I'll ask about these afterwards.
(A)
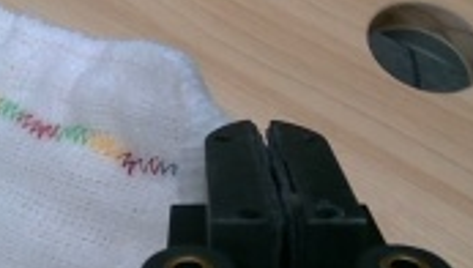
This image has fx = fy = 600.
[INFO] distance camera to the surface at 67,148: 0.151 meters
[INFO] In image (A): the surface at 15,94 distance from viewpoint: 0.159 meters
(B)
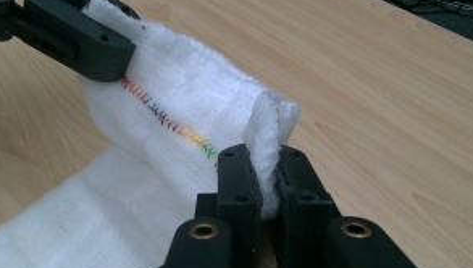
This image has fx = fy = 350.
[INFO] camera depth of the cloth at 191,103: 0.116 meters
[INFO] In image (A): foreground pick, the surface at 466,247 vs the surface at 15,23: The surface at 15,23
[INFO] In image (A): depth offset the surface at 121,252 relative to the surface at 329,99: -0.084 meters
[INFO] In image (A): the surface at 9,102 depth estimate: 0.157 meters
